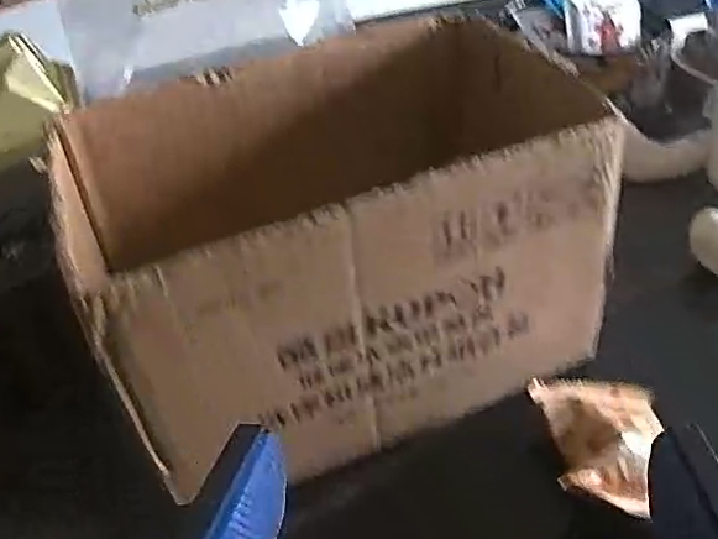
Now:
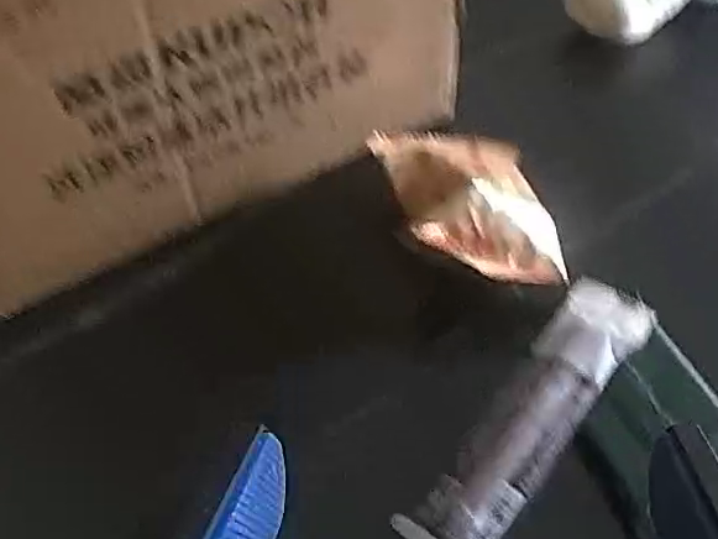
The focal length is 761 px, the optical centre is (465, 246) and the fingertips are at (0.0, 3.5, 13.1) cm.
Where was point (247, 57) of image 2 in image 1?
[435, 324]
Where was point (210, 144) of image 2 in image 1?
[397, 389]
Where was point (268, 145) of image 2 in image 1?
[443, 389]
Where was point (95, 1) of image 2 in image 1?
[317, 285]
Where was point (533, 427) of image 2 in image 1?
out of view
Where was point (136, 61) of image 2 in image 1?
[346, 329]
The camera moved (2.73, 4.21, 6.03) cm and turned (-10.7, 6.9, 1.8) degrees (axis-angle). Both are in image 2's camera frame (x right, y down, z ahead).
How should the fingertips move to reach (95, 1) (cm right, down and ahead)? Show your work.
Same point in image 1: (317, 285)
Lens distortion: too large to triangulate
Depth ≈ 20.9 cm
Right of the camera ≈ -11.5 cm
Down from the camera ≈ -7.6 cm
Offset = (right, down, depth) - fingertips = (-11.5, -7.6, 20.9) - (0.0, 3.5, 13.1) = (-11.5, -11.1, 7.8) cm
Would the fingertips close on that exact spot? no
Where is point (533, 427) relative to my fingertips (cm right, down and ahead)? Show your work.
Same point in image 1: out of view, so can't triangulate
Depth ≈ 22.8 cm
Right of the camera = (x - centre x) × depth / focal length = (533 - 465) × 22.8 / 761 = 2.0 cm
Down from the camera = (y - centre y) × depth / focal length = (427 - 246) × 22.8 / 761 = 5.4 cm
Offset = (right, down, depth) - fingertips = (2.0, 5.4, 22.8) - (0.0, 3.5, 13.1) = (2.0, 1.9, 9.7) cm
Would the fingertips close on that exact spot? no
